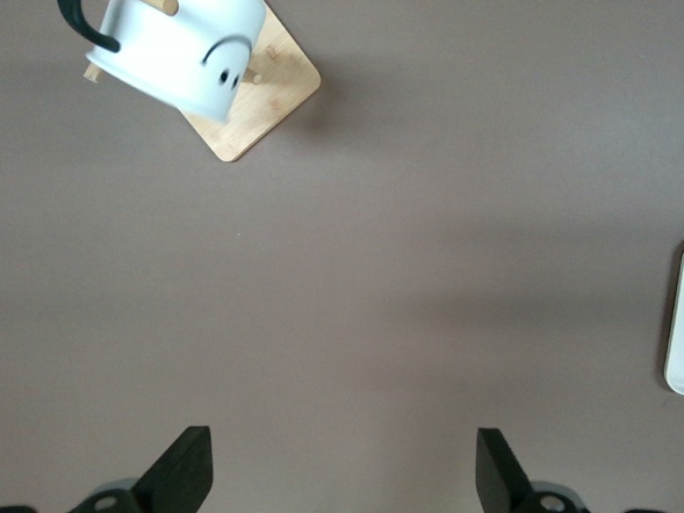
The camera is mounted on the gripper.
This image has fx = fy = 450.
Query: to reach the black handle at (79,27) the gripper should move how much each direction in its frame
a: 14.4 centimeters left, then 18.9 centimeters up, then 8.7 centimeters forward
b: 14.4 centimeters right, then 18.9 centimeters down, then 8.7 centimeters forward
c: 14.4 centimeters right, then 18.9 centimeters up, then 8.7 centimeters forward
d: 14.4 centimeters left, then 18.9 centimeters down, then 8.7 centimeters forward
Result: a
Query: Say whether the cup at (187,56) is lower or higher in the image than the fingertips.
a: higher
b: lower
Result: a
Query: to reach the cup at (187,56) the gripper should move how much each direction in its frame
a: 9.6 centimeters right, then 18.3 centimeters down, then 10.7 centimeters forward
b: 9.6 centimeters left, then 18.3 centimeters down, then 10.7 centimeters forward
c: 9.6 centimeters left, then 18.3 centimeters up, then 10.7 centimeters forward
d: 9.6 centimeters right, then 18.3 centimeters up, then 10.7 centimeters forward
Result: c
